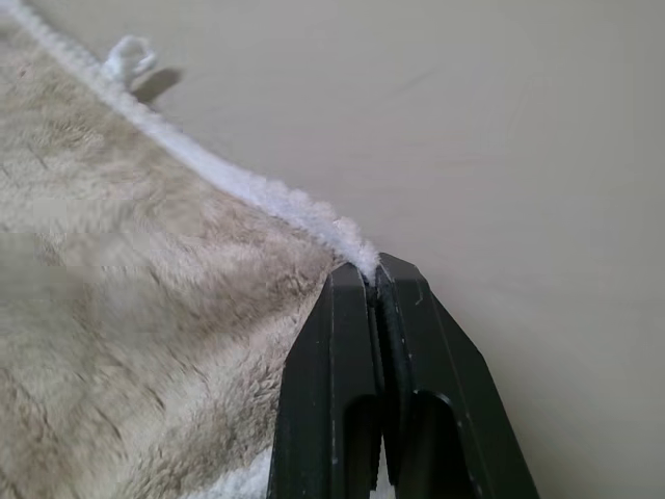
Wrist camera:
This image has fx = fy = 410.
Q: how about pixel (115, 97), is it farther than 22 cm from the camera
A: No.
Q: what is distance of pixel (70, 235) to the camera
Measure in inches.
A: From the lens, pixel (70, 235) is about 4.4 in away.
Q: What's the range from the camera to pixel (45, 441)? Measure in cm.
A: The camera sees pixel (45, 441) at a depth of 8.5 cm.
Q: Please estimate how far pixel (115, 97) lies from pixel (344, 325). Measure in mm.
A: The distance from pixel (115, 97) to pixel (344, 325) is 126 mm.
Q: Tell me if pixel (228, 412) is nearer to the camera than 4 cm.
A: No.
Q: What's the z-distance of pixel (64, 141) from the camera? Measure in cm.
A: The depth of pixel (64, 141) is 13.2 cm.
